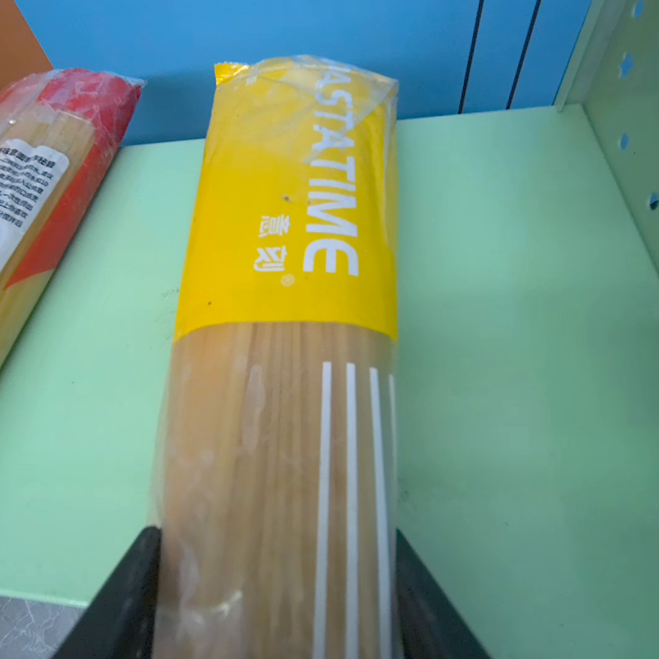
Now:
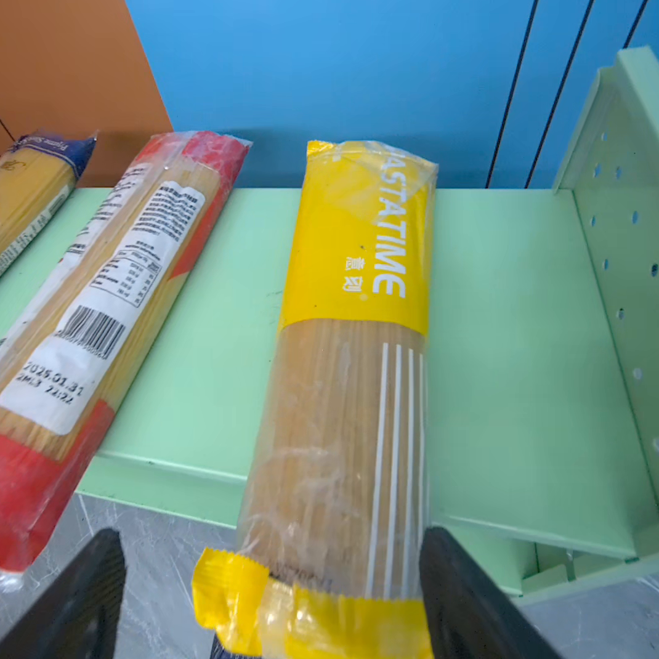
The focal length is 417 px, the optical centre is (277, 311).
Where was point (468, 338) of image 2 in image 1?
[460, 333]
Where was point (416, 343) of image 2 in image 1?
[380, 357]
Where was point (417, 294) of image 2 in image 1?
[377, 269]
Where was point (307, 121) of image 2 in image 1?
[224, 53]
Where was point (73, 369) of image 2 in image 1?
out of view
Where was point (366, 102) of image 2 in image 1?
[300, 24]
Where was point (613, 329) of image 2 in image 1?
out of view
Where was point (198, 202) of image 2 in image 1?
[57, 166]
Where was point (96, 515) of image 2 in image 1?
hidden
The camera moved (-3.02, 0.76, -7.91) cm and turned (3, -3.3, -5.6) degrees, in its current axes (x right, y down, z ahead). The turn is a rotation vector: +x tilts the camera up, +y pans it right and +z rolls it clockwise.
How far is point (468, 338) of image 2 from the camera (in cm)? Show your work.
Match in image 1: (460, 333)
Lens distortion: small
Corrected for the turn = (460, 333) rotated by (-3, 3.3, 5.6) degrees = (486, 375)
Parallax in y = 375 − 338 = 37 px
Pixels from centre = 375 − 311 = 64 px
Depth = (focal length × move down − pixels from centre × move ahead) ÷ parallax = (417 × 0.76 − 64 × (-7.91)) ÷ 37 = (316.92 − (-506.24)) ÷ 37 = 823.16 ÷ 37 = 22.2 cm
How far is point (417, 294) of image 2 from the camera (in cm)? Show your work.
Match in image 1: (377, 269)
Lens distortion: small
Corrected for the turn = (377, 269) rotated by (-3, 3.3, 5.6) degrees = (405, 302)
Parallax in x = 405 − 417 = -12 px
Pixels from centre = 405 − 277 = 128 px
Depth = (focal length × move right − pixels from centre × move ahead) ÷ parallax = (417 × (-3.02) − 128 × (-7.91)) ÷ (-12) = (-1259.34 − (-1012.48)) ÷ (-12) = -246.86 ÷ (-12) = 20.6 cm
